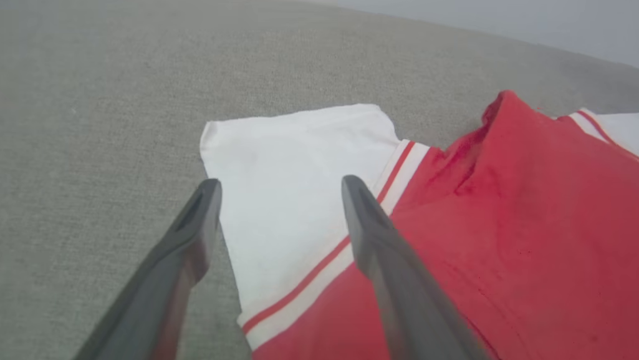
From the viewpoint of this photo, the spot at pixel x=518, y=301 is 0.167 m away.
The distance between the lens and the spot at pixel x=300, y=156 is 0.213 m.
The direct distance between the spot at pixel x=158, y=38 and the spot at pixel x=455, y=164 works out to 0.272 m.
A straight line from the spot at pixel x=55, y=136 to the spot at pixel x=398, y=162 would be 0.233 m long.
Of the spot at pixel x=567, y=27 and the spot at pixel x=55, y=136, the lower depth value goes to the spot at pixel x=55, y=136.
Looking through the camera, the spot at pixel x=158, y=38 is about 0.265 m away.
